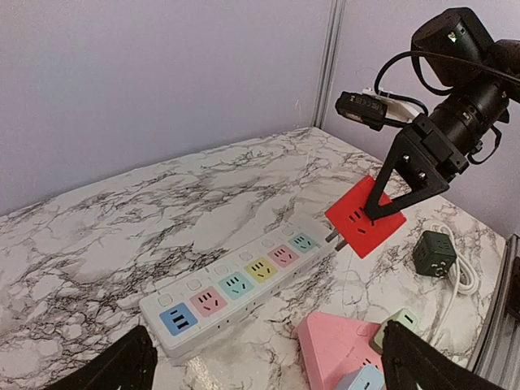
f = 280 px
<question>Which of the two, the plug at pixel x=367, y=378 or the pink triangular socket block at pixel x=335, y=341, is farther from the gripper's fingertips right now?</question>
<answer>the pink triangular socket block</answer>
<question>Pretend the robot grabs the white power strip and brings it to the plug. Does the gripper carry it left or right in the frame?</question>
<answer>right</answer>
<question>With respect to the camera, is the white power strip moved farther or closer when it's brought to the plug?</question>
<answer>closer</answer>
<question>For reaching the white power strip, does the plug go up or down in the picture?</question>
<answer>up</answer>
